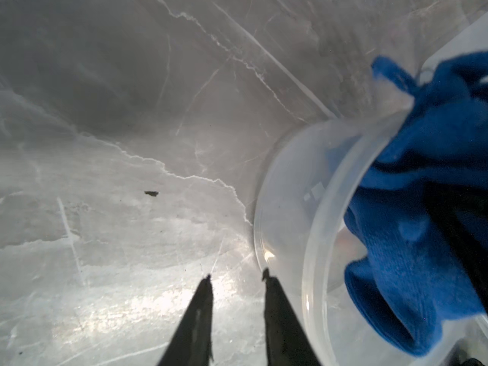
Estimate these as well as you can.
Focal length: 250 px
**Question:** Are my fingertips within 20 cm of the blue cloth near (403, 273)? Return a boolean.
**Answer:** True

